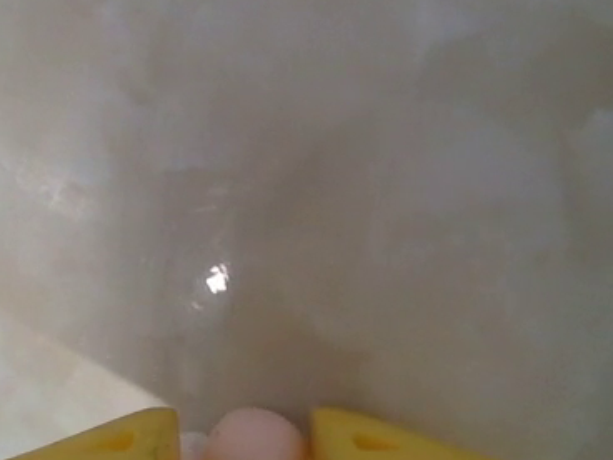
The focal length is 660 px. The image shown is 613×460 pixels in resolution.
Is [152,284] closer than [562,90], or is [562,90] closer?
[562,90]

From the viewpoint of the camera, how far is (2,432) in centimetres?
11.7

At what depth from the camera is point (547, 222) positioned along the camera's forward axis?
77 millimetres

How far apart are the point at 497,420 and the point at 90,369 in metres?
0.062

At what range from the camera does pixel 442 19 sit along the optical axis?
74 mm

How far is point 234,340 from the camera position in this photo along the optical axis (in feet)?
0.312

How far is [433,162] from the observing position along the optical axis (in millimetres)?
79

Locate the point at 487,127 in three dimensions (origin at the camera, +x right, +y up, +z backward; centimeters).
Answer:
(2.0, 1.2, -7.6)

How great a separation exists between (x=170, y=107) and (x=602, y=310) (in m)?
0.058

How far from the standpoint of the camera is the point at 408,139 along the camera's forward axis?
7.9 cm

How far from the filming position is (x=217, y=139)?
8.6cm

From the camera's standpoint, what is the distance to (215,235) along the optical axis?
91mm

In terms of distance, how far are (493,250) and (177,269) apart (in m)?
0.043

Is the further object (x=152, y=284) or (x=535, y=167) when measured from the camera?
(x=152, y=284)

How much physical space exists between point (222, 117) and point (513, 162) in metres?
0.036

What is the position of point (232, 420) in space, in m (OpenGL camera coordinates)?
(-0.010, -0.026, -0.092)

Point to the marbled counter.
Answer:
(207, 35)
